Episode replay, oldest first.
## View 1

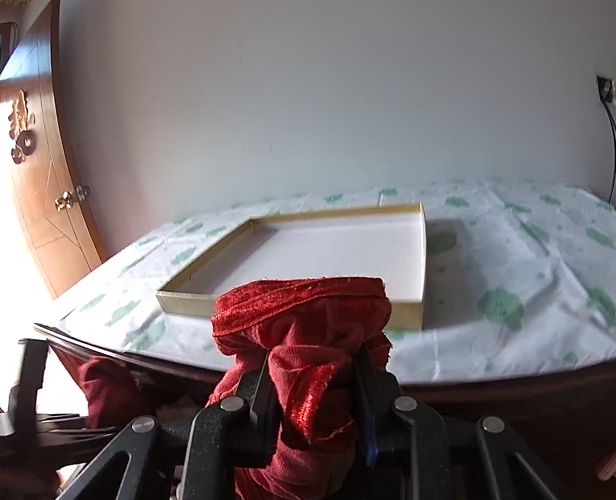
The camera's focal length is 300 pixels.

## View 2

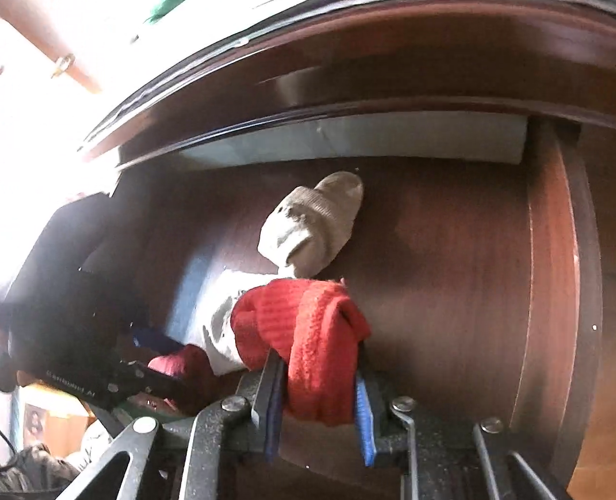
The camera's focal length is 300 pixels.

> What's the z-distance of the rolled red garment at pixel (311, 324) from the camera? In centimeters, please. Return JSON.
{"estimate_cm": 9.1}
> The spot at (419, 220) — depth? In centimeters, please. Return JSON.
{"estimate_cm": 17.6}
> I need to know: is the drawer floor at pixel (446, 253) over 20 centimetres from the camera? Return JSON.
{"estimate": false}
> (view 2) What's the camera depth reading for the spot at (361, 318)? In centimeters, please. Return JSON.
{"estimate_cm": 9.8}
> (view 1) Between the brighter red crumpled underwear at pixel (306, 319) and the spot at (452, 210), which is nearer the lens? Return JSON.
{"estimate": "brighter red crumpled underwear at pixel (306, 319)"}
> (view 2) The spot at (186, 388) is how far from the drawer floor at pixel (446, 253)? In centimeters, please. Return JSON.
{"estimate_cm": 17.6}
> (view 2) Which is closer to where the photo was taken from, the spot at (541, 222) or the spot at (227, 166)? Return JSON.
{"estimate": "spot at (541, 222)"}
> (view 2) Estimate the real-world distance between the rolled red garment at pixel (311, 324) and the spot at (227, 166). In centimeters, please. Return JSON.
{"estimate_cm": 24.7}
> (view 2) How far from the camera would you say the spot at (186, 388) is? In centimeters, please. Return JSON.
{"estimate_cm": 15.4}
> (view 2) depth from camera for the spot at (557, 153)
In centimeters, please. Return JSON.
{"estimate_cm": 12.6}
